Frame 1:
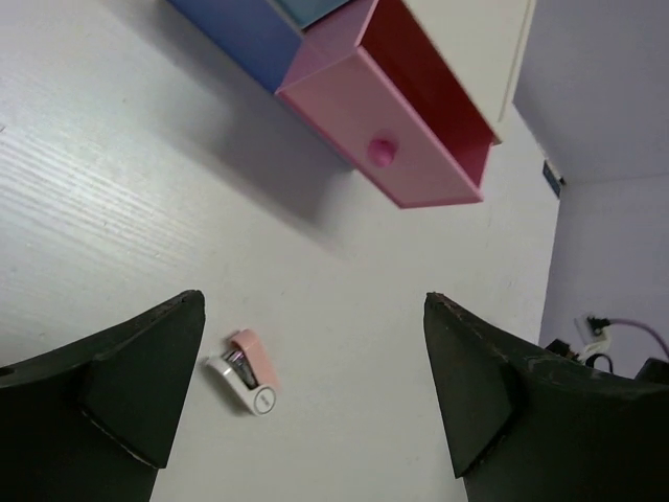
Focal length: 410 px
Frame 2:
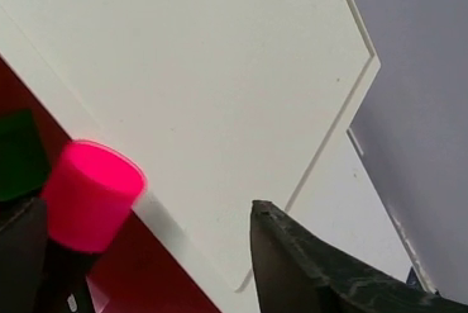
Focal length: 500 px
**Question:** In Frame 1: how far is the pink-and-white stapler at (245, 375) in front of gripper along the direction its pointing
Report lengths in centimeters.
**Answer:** 4.8cm.

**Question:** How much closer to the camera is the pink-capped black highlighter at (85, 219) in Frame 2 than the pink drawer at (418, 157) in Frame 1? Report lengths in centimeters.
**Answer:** 13.6cm.

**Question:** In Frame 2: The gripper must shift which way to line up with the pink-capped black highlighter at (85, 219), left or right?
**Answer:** Left.

